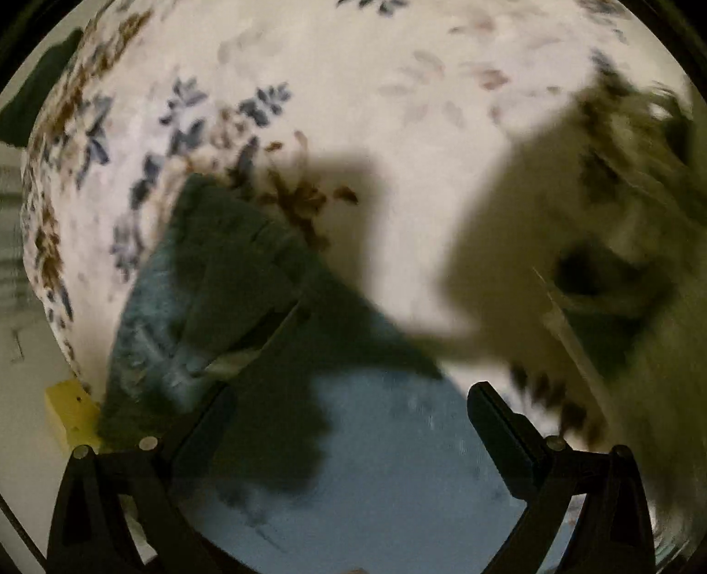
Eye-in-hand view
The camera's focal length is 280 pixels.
Operator: How far does point (485, 91) lie from the point of view of this shot?
Robot: 85 mm
Operator: How far does point (544, 370) lie from the point of view of this shot?
Robot: 86 mm
Operator: How far does point (545, 134) lie from the point of view of this shot?
Robot: 80 mm
Operator: How far does point (272, 71) lie from the point of view of this shot?
Robot: 107 mm
Operator: How far does point (371, 239) lie from the point of view of this shot?
Robot: 101 mm
Operator: How far does point (547, 384) lie from the point of view of this shot?
Robot: 86 mm
Operator: Distance of point (371, 239) relative to point (272, 71)?
Robot: 103 mm
